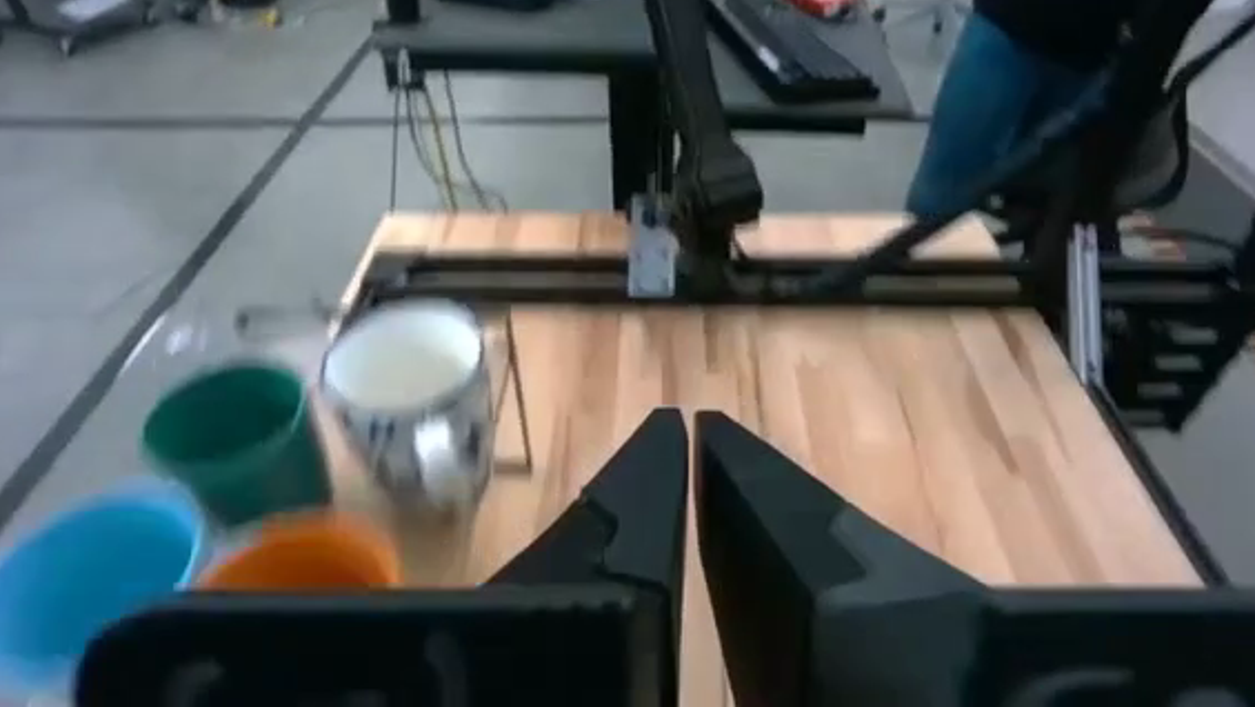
Which of the white mug at (403, 363) or the orange mug at (314, 550) could a straight wire from the camera reach using the shorter length?
the orange mug
If air were blown at the dark green cup from the outside inward toward the photo's middle, which way would the dark green cup be pushed, left or right?
right
Judging sizes from this photo as if everything were the same distance away, would you overestimate or underestimate the size of the white mug at (403, 363) relative to the orange mug at (314, 550)?
underestimate
Going by the picture, should the dark green cup be shifted right or left to make it more off-centre?
left
Suppose a camera move to centre the white mug at (403, 363) is too large. Which side of centre will the white mug at (403, 363) end up on, right or left?
right
If the photo is trimmed a little at a time from the top, which of the dark green cup or the orange mug at (314, 550) gets cut off first?
the dark green cup
